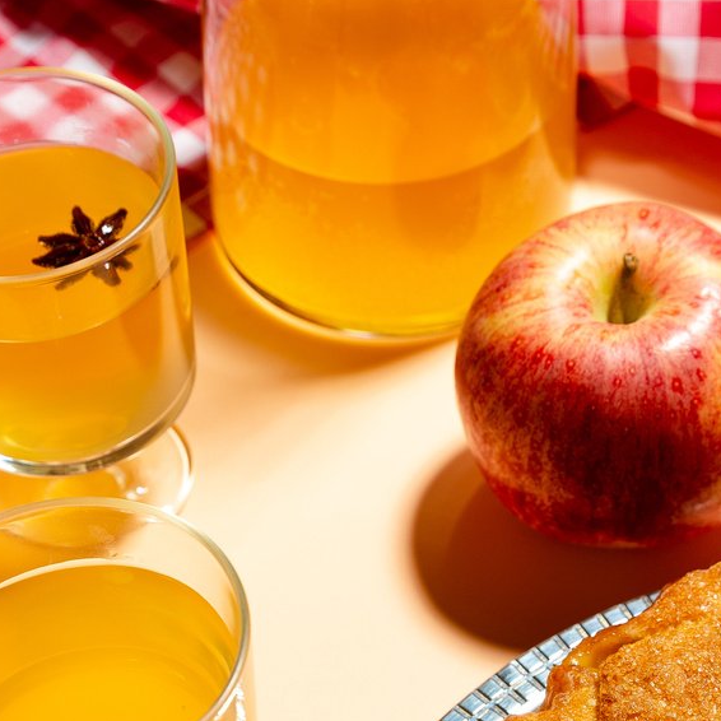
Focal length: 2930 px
<question>Along the viewing direction, how far away is the red apple at [627, 376]?
[a] 65.4 centimeters [b] 23.5 centimeters [c] 109.2 centimeters [d] 39.2 centimeters</question>
<answer>a</answer>
